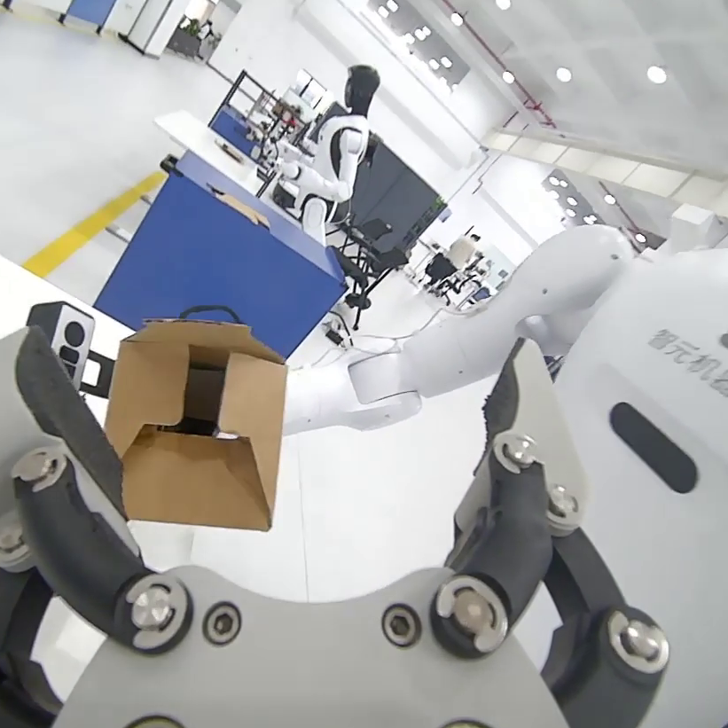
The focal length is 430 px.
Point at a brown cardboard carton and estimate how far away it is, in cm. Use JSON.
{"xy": [197, 398], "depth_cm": 22.6}
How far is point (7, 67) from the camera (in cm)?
304.5
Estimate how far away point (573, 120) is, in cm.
604.2
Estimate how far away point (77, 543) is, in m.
0.066
